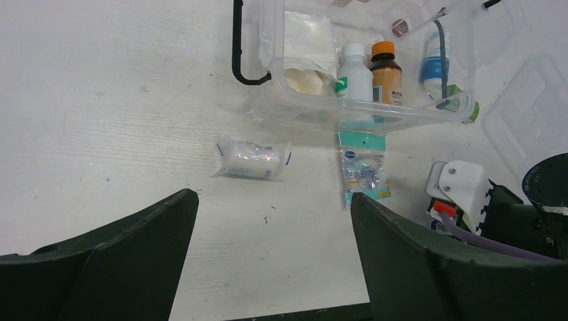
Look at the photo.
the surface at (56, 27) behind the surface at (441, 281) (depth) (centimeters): 21.2
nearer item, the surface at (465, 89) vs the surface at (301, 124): surface at (465, 89)
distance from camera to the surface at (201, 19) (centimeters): 32.4
